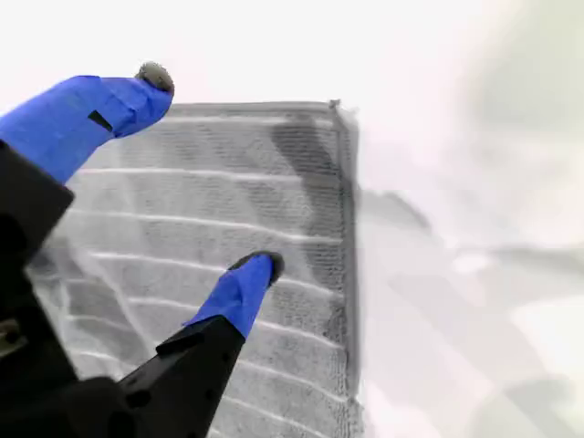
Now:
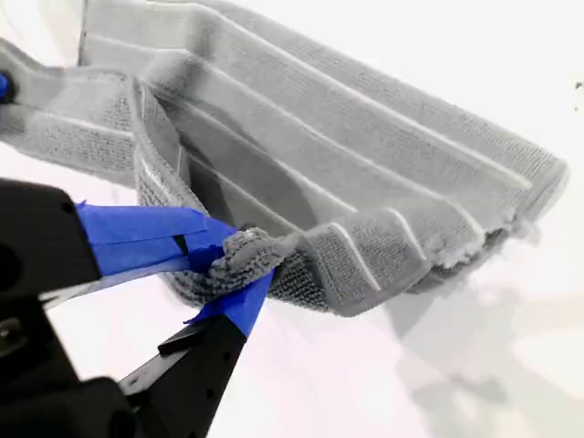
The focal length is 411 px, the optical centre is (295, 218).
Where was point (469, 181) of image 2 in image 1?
out of view
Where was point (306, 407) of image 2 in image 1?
out of view
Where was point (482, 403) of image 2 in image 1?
out of view
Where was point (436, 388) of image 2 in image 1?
out of view
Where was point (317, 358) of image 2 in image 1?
out of view
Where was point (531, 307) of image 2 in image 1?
out of view
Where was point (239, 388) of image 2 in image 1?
out of view
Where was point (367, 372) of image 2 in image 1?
out of view
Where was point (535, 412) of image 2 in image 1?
out of view
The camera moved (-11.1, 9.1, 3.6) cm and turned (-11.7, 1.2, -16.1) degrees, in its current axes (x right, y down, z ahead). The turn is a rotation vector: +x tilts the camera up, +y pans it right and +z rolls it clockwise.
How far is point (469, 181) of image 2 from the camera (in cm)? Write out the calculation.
In image 1: out of view, so can't triangulate
Depth by eye ≈ 17.7 cm
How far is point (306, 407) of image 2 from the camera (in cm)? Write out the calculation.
In image 1: out of view, so can't triangulate
Depth by eye ≈ 24.4 cm
